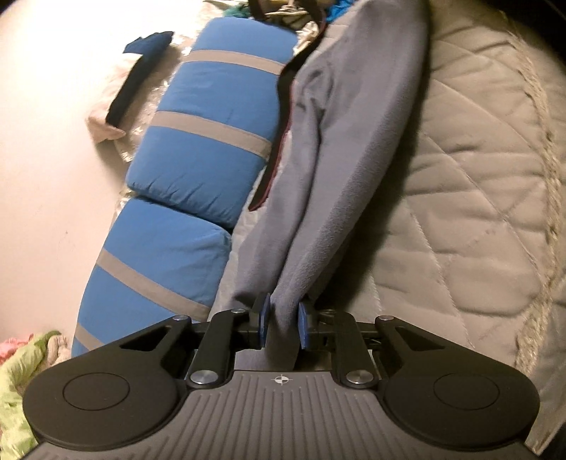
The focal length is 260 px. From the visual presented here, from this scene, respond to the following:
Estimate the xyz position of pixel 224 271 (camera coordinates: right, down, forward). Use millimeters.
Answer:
(-127, 74, 572)

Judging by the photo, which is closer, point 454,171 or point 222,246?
point 454,171

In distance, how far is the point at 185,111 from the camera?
0.56 meters

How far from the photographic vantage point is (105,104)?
0.55 m

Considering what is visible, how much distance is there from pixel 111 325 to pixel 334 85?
2.177 ft

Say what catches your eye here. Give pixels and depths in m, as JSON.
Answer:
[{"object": "grey garment", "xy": [339, 148], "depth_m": 0.243}, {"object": "blue pillows", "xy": [197, 148], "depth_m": 0.557}, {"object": "quilted bed", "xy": [477, 212], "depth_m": 0.108}, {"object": "dark strap", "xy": [283, 117], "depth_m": 0.535}]

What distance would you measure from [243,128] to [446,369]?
598mm

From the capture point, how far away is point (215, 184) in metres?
0.57

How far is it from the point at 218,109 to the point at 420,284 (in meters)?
0.58

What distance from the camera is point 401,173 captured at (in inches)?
6.73

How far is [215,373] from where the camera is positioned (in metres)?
0.06

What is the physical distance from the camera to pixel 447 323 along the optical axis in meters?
0.11

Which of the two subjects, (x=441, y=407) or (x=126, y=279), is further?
(x=126, y=279)

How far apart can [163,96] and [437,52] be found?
0.66 meters

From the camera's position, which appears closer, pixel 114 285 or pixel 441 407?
pixel 441 407

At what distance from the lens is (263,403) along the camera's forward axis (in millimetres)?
53

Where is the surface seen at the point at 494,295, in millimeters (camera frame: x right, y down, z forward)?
(96, 26, 88)

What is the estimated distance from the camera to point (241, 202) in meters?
0.58
